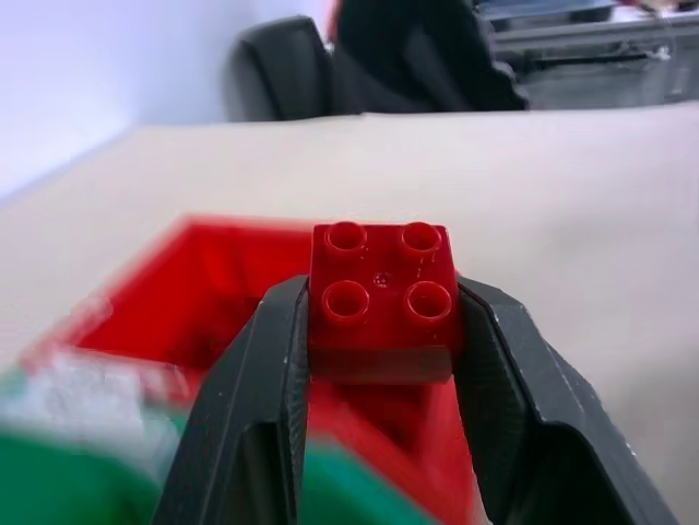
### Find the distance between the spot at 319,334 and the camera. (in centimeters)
8.8 cm

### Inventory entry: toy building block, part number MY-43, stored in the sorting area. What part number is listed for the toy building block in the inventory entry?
Part number MY-43

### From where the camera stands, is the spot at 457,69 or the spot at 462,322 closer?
the spot at 462,322

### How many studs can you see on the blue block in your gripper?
The block is red, not blue, and four studs are visible on it.

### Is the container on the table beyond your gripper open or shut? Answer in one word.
Open

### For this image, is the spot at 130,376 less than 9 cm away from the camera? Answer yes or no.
no

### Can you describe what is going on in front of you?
My two dark gripper fingers are holding a red toy block with four round studs. Beyond it, a blurry red open container sits on a pale tabletop, with something green and a whitish, clear-looking item at the lower left. A dark chair and a person in dark clothing are in the background.

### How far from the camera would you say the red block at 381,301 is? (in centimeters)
9.1 cm

